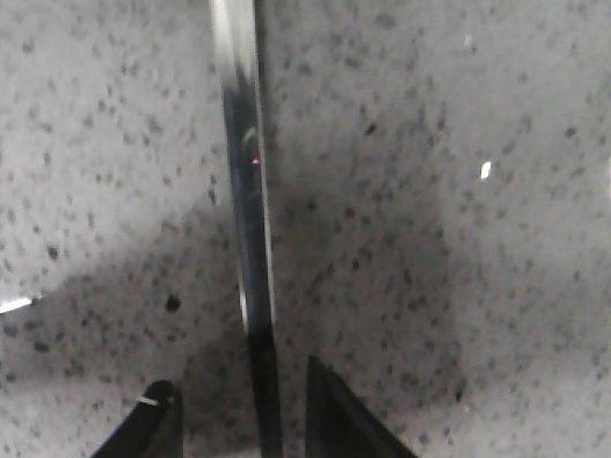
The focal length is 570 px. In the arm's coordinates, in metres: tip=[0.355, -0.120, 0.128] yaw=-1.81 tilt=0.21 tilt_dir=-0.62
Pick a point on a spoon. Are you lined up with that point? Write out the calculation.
Spoon: pixel (241, 150)
Spot straight below the gripper: (246, 396)
Error right in the picture ≈ 0.000 m
Error up in the picture ≈ 0.055 m
Picture right, in the arm's axes = (cos(yaw), sin(yaw)) = (cos(-1.81), sin(-1.81)) = (-0.237, -0.972)
Picture up, in the arm's axes = (-sin(yaw), cos(yaw)) = (0.972, -0.237)
Move = error right × picture right + error up × picture up = 0.000 × (-0.237, -0.972) + 0.055 × (0.972, -0.237) = (0.053, -0.013) m
Target = tip + move = (0.355, -0.120) + (0.053, -0.013) = (0.408, -0.133) m
Distance to move = √(0.053² + (-0.013)²) = 0.055 m
Lined up (within 0.02 m)? 0.055 ≥ 0.02, so no
